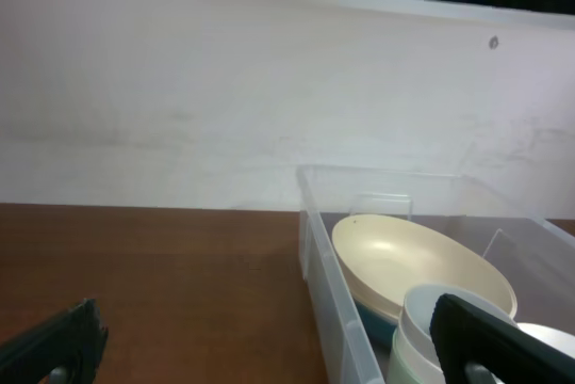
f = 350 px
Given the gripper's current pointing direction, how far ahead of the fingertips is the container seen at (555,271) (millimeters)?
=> about 225 millimeters
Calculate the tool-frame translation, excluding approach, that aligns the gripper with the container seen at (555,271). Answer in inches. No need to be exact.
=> 12 inches right and 7 inches down
